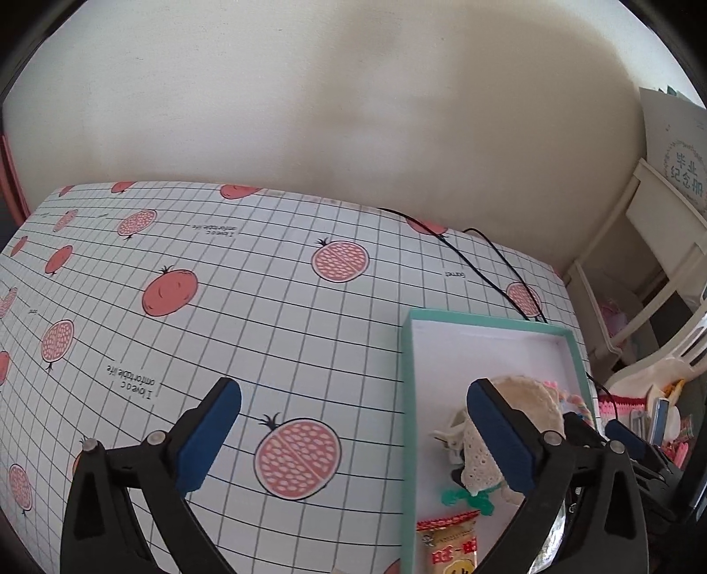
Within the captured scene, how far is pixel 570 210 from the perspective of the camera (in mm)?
360

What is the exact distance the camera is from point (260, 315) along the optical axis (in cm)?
25.1

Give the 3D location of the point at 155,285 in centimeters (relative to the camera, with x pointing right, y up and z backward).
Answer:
(-22.3, 2.1, -24.9)

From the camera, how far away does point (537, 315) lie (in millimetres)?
311

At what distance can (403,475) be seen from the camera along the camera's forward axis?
0.590ft

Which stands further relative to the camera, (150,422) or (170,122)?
(170,122)

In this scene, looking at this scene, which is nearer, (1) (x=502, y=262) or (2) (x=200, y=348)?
(2) (x=200, y=348)

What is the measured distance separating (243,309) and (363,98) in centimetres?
33.5

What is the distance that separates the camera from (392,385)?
0.753 ft

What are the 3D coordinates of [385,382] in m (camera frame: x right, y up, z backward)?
(0.029, -0.070, -0.230)

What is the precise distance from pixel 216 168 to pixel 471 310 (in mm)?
493

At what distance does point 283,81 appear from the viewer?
29.9 centimetres

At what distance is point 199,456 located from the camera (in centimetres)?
6.6

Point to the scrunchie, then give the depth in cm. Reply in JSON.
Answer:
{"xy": [530, 398], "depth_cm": 13.7}

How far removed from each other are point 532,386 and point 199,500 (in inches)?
9.89

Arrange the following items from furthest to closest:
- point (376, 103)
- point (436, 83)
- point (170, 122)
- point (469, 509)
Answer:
point (170, 122) > point (376, 103) > point (436, 83) > point (469, 509)

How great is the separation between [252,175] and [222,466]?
0.458 meters

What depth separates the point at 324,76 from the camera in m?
0.290
